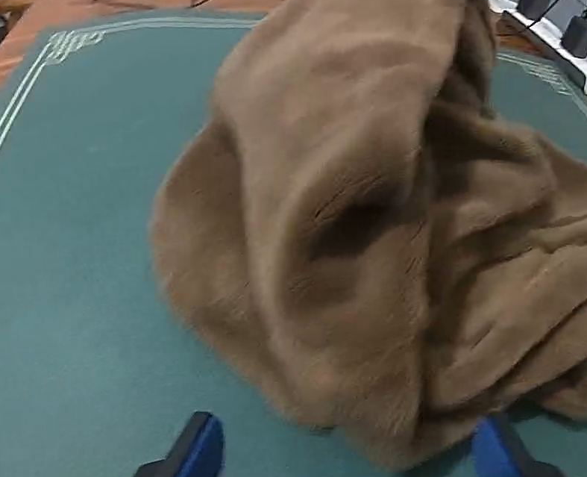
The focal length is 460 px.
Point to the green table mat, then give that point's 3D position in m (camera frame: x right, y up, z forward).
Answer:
(58, 314), at (-0.146, -0.042, 0.253)

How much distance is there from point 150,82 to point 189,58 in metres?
0.058

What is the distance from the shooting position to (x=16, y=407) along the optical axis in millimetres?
211

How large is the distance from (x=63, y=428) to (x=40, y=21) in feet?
1.866

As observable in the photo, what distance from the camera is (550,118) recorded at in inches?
19.38

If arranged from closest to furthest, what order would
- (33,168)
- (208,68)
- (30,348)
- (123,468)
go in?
(123,468)
(30,348)
(33,168)
(208,68)

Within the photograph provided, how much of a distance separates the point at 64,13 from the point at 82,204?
41.2cm

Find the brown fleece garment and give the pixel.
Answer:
(395,209)

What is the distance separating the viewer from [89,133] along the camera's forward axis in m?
0.361

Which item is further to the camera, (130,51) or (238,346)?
(130,51)

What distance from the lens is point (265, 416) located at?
0.747ft

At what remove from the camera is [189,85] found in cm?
41.8

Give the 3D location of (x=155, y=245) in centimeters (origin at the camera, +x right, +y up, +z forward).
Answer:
(-7.8, -0.3, 25.0)

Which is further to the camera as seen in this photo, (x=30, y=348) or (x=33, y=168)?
(x=33, y=168)

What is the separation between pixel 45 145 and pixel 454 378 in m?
0.360

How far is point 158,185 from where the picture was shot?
1.079 ft

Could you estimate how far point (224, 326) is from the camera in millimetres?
234

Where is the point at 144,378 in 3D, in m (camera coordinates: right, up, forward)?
(-0.084, -0.074, 0.234)

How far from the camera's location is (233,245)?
238mm
